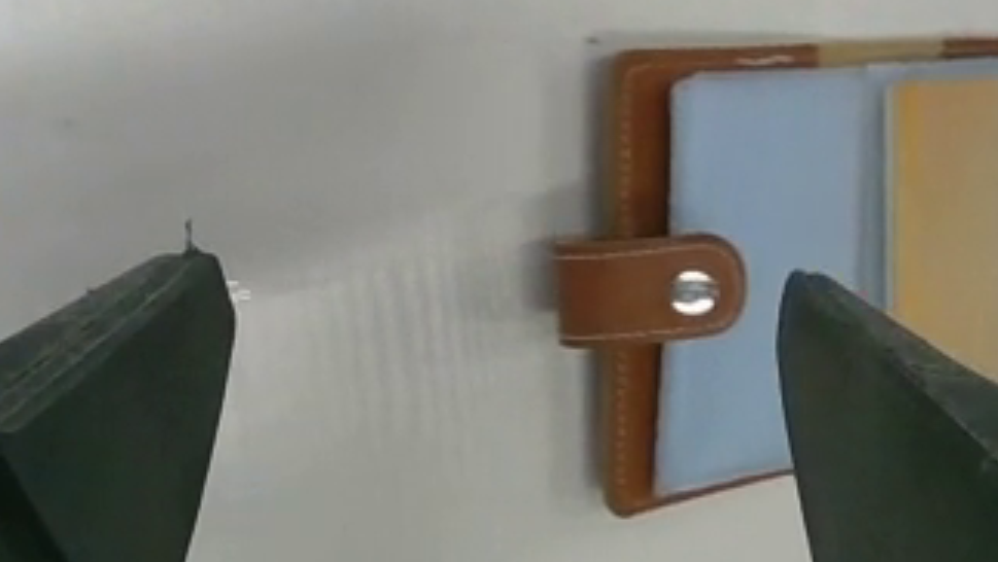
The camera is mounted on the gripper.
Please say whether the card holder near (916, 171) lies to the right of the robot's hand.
Yes
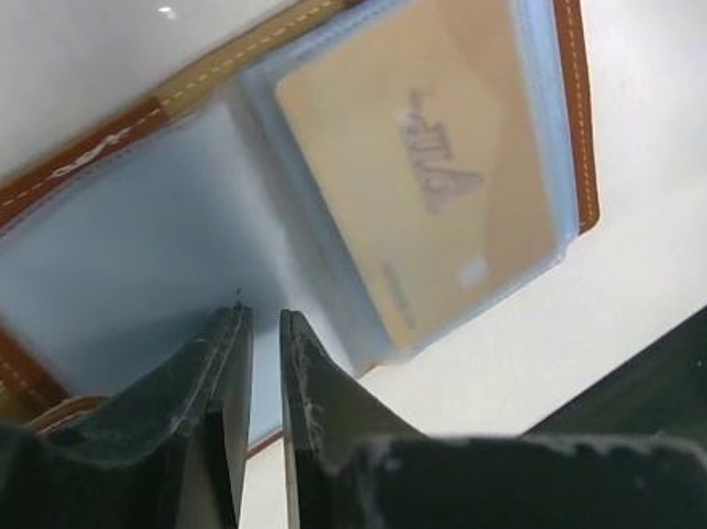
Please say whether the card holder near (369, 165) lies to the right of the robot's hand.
Yes
